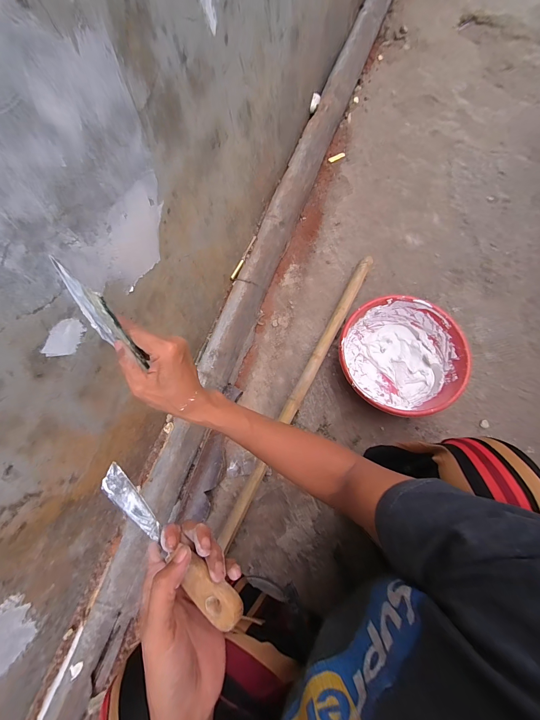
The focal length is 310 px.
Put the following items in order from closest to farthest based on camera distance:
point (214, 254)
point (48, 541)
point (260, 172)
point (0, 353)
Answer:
point (0, 353), point (48, 541), point (214, 254), point (260, 172)

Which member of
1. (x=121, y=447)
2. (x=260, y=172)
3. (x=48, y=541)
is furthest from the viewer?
(x=260, y=172)

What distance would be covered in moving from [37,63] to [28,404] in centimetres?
29.3

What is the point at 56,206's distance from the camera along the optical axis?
0.280 meters

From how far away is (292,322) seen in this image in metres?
0.761

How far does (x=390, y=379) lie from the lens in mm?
707

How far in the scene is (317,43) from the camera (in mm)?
784

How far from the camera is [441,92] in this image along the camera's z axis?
0.975m

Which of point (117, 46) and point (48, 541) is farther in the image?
point (48, 541)

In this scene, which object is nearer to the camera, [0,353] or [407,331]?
[0,353]

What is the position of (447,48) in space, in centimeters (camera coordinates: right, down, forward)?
(61.9, -108.9, 107.0)

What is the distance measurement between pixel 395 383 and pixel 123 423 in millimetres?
567

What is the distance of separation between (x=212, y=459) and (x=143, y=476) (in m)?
0.142

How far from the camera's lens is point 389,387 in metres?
0.702

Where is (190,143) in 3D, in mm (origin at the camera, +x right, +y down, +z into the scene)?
(-112, -304, 430)

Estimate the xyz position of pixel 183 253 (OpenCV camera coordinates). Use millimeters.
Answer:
(-143, -177, 509)

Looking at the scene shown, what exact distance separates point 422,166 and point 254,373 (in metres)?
0.778

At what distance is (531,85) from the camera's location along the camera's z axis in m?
1.015

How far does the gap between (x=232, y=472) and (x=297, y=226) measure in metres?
0.648

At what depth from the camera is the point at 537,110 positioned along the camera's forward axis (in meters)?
0.923

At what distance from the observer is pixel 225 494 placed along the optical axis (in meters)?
0.656

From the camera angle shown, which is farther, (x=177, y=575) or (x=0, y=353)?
(x=0, y=353)

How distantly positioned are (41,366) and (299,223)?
716 mm
